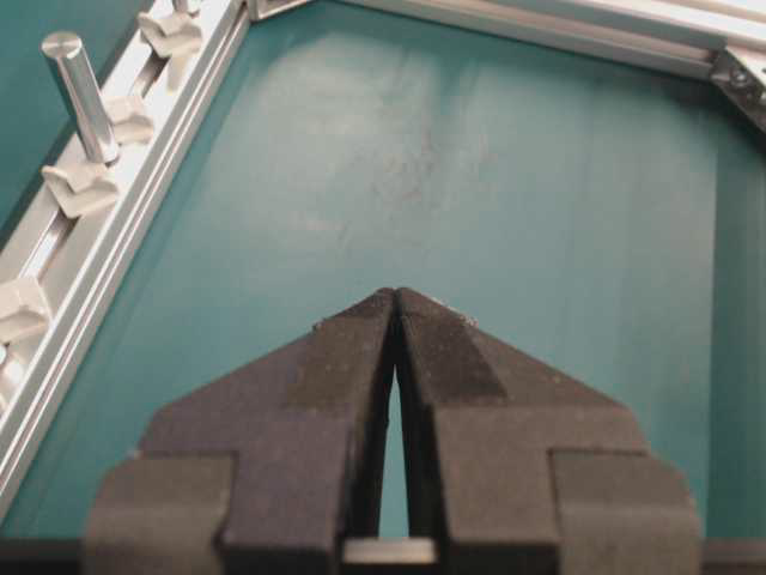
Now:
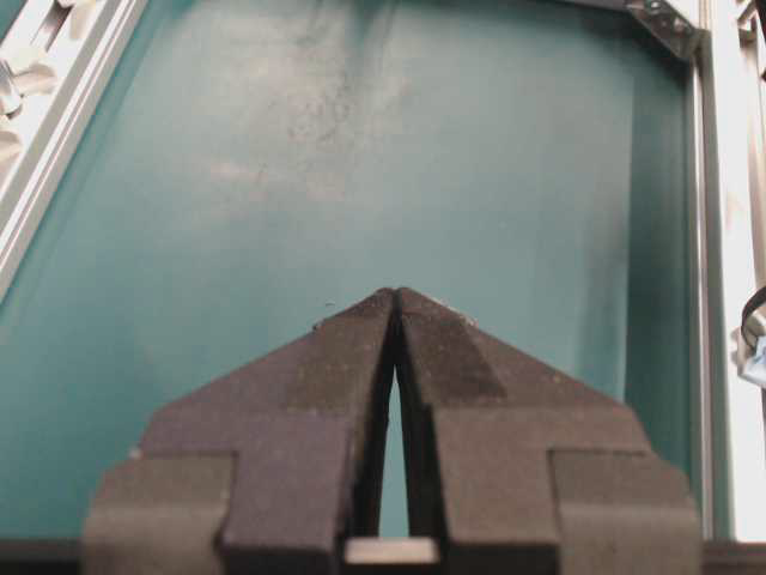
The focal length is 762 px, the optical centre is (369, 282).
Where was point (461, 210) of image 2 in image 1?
[543, 276]
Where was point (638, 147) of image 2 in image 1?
[723, 220]
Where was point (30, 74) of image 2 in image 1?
[128, 124]
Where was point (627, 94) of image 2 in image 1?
[712, 164]
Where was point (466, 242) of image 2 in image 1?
[548, 309]
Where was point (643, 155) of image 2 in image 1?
[728, 228]
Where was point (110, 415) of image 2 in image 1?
hidden
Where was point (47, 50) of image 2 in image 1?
[143, 99]
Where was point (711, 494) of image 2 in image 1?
out of view
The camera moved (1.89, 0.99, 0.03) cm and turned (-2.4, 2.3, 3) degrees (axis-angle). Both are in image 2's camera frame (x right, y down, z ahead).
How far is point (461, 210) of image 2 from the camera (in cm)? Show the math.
In image 1: (543, 276)
Lens distortion: small
Without the rotation = (543, 276) rotated by (2.4, -2.3, -3) degrees = (510, 236)
Parallax in x = 510 − 461 = 49 px
Pixels from centre = 510 − 369 = 141 px
Depth = (focal length × move right − pixels from centre × move ahead) ÷ parallax = (762 × 1.89 − 141 × 0.03) ÷ 49 = (1440.18 − 4.23) ÷ 49 = 1435.95 ÷ 49 = 29.3 cm
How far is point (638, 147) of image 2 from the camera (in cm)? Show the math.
In image 1: (723, 220)
Lens distortion: small
Without the rotation = (723, 220) rotated by (2.4, -2.3, -3) degrees = (684, 172)
Parallax in x = 684 − 638 = 46 px
Pixels from centre = 684 − 369 = 315 px
Depth = (focal length × move right − pixels from centre × move ahead) ÷ parallax = (762 × 1.89 − 315 × 0.03) ÷ 46 = (1440.18 − 9.45) ÷ 46 = 1430.73 ÷ 46 = 31.1 cm
